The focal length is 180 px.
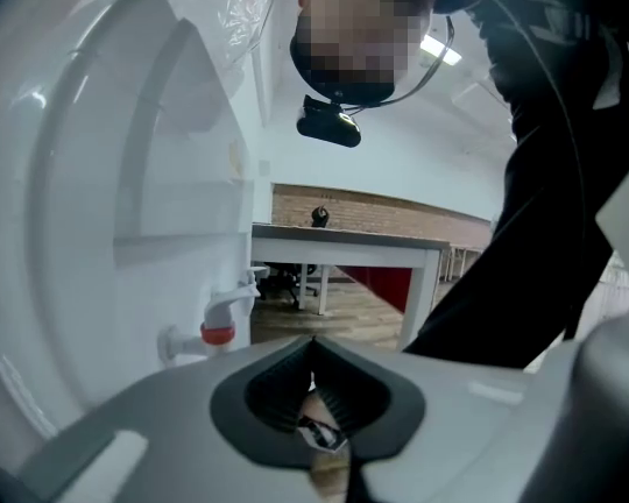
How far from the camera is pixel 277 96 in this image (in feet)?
6.041

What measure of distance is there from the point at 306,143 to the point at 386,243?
2.187 metres

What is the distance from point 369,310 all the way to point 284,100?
271.2 cm

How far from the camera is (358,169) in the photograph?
2241mm

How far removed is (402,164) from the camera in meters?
2.335

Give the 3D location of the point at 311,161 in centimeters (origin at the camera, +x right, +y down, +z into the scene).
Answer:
(-2.9, -116.8, 211.2)

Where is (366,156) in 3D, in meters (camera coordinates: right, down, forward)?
(0.731, -1.315, 2.221)

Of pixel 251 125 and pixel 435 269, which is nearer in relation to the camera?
pixel 435 269

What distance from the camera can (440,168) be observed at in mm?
2463

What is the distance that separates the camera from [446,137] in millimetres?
2394

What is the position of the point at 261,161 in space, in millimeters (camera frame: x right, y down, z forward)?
(-610, -1058, 1853)

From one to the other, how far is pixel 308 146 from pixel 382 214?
143.3 centimetres

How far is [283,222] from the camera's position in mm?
2319

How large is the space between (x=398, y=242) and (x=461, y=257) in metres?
3.694

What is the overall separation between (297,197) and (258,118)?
1085 mm

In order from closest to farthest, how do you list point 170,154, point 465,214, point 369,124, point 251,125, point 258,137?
1. point 170,154
2. point 251,125
3. point 258,137
4. point 369,124
5. point 465,214

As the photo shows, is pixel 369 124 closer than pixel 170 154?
No

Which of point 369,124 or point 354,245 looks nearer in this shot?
point 354,245

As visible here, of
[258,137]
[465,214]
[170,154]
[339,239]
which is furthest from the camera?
[465,214]

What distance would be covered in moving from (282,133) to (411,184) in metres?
2.008

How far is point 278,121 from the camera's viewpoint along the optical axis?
192.5 centimetres

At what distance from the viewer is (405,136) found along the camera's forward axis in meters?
2.263

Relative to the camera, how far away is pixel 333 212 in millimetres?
2392
